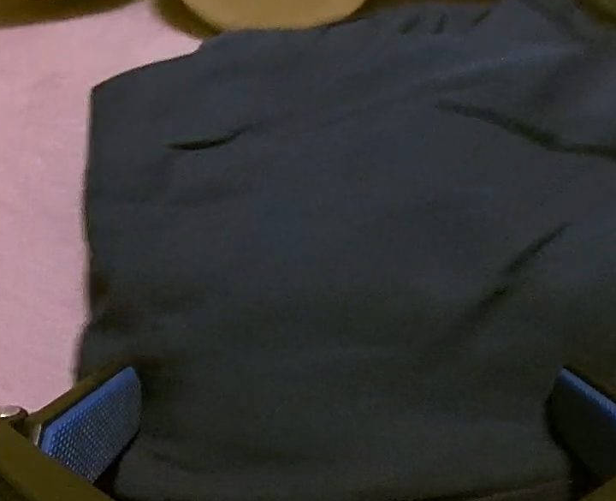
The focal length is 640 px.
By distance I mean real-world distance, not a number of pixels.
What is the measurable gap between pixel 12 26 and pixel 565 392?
1.395 ft

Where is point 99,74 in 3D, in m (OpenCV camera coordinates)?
(-0.118, -0.098, 0.337)

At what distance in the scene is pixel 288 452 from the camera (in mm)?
133

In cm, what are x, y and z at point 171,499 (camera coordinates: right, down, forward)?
(-3.0, 5.4, 12.9)

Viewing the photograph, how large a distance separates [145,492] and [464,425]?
71 millimetres

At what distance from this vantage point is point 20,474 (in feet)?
0.260

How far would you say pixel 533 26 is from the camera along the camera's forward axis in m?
0.283

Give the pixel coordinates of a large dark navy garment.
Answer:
(515, 184)

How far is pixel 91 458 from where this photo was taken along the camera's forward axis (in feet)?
0.372

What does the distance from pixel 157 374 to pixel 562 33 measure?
247 millimetres

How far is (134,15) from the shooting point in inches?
15.54

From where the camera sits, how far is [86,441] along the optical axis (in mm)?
112

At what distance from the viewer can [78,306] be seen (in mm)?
213

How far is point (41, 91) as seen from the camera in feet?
1.077

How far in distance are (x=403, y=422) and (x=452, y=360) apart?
1.8cm
